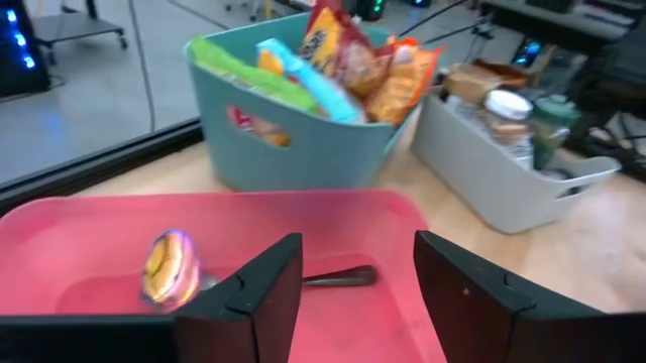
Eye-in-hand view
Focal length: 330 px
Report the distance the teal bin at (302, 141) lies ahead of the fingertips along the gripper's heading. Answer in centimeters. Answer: About 13.1 cm.
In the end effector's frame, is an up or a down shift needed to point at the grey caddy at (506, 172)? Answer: Down.
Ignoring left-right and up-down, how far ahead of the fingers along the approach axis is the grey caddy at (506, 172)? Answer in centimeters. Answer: About 20.6 cm.
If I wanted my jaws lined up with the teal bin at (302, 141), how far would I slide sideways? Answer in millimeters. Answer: 27 mm to the left.
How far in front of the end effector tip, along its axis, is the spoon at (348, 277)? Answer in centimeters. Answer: About 12.6 cm.
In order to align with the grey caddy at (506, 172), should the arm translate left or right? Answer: Right.
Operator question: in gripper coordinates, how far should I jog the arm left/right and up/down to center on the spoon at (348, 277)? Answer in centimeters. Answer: 0.8 cm to the right, then 10.5 cm down.
